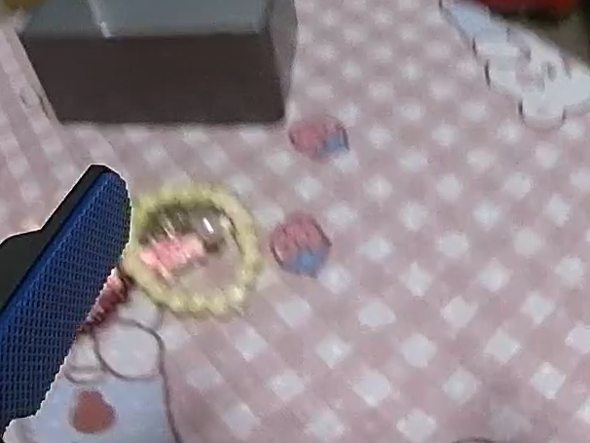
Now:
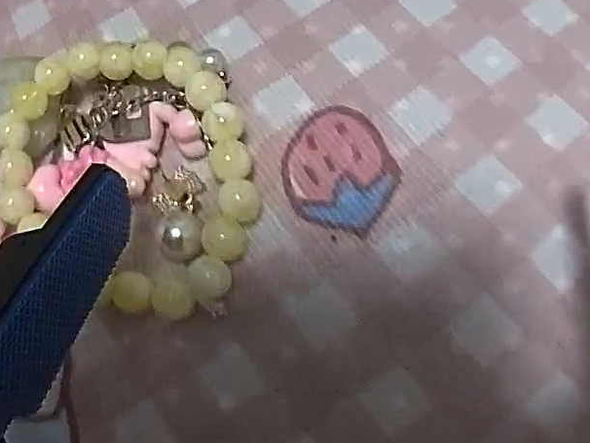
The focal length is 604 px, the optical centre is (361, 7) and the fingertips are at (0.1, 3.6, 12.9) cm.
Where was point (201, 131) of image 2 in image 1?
[229, 229]
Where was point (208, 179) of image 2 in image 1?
[234, 252]
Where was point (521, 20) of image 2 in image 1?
[396, 165]
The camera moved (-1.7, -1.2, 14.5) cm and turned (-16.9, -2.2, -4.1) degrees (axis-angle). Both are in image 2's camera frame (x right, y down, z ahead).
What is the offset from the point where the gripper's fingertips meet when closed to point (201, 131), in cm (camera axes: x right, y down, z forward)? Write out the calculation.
Match in image 1: (229, 229)
Lens distortion: too large to triangulate
Depth ≈ 14.0 cm
Right of the camera ≈ -3.9 cm
Down from the camera ≈ 3.0 cm
From the fingertips = (right, down, depth) - fingertips = (-3.9, 3.0, 14.0) - (0.1, 3.6, 12.9) = (-4.0, -0.6, 1.1) cm
Would closing now pinch that exact spot? maybe
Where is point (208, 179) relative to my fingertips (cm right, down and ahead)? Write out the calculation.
Match in image 1: (234, 252)
Lens distortion: too large to triangulate
Depth ≈ 13.7 cm
Right of the camera ≈ -3.7 cm
Down from the camera ≈ 4.1 cm
From the fingertips = (right, down, depth) - fingertips = (-3.7, 4.1, 13.7) - (0.1, 3.6, 12.9) = (-3.8, 0.5, 0.8) cm
Would closing now pinch that exact spot? maybe
